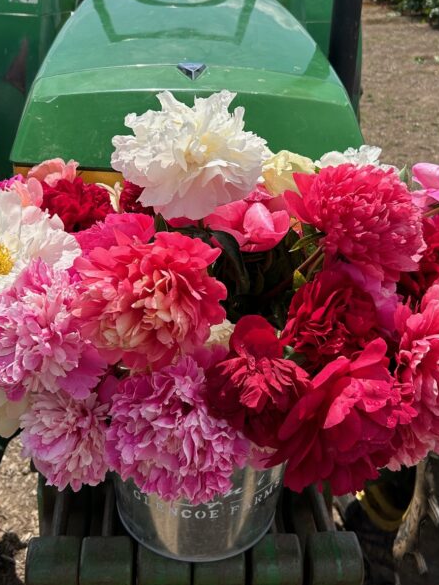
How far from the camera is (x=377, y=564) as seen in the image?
220 cm

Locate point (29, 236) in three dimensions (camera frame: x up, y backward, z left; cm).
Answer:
(9, -127, 30)

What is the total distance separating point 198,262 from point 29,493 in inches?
61.4

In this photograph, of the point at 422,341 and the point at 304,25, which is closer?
the point at 422,341

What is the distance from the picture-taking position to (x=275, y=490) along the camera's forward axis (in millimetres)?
1546

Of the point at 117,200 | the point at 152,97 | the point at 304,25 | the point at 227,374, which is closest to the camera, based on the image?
the point at 227,374

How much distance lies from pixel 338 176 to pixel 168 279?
0.33m

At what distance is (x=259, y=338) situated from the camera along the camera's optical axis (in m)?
1.22

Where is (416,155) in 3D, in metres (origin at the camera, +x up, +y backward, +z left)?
(0.90, -5.37, -1.30)

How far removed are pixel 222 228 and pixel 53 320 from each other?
323mm

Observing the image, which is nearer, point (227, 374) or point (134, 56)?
point (227, 374)

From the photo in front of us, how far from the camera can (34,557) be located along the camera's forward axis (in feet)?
4.68

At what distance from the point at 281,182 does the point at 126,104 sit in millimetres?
641

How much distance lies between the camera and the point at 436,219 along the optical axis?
1.40m

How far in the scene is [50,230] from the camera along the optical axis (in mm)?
1278

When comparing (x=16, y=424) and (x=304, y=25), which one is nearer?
(x=16, y=424)

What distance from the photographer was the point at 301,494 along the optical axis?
1.76 m

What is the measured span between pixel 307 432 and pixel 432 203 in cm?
52

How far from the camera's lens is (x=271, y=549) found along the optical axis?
4.86ft

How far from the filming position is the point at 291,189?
1.41 m

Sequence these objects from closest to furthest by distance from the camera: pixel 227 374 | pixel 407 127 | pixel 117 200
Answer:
pixel 227 374
pixel 117 200
pixel 407 127

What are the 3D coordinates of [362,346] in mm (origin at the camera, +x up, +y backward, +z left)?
(-79, -1228, -211)

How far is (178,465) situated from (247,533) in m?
0.34
